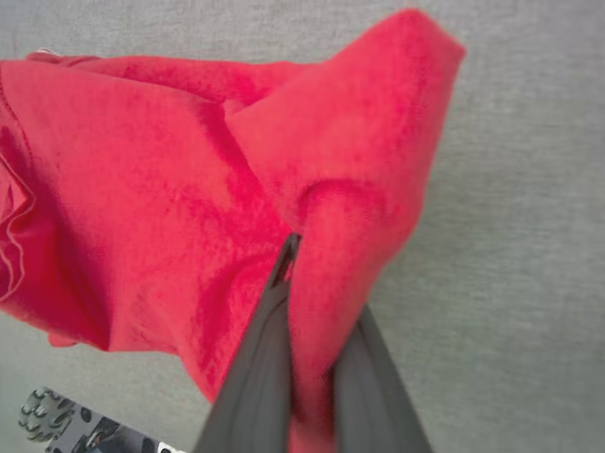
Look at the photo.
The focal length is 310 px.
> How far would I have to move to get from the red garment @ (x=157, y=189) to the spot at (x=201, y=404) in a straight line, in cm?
12.4 centimetres.
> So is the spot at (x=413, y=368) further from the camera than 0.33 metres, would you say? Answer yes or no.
No.
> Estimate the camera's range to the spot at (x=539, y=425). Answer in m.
0.121 metres.
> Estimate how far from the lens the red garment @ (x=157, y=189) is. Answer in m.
0.134 metres.
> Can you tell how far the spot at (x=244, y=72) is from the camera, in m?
0.133 metres.
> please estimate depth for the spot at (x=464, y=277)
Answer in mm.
126 millimetres.
